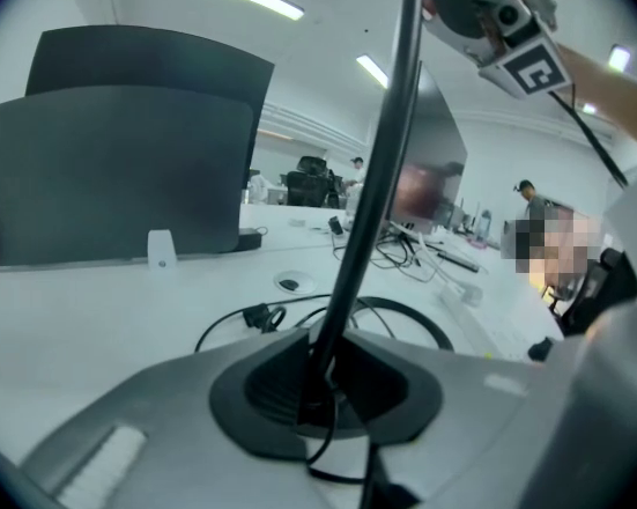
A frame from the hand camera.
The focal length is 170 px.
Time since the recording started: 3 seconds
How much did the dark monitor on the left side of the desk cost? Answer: I can't tell the monitor's price from a photo.
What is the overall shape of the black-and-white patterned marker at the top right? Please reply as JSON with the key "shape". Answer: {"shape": "square"}
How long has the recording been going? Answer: The recording has been going for 3 seconds.
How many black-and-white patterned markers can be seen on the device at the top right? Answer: Just one
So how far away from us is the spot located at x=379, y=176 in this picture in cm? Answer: 5.7 cm
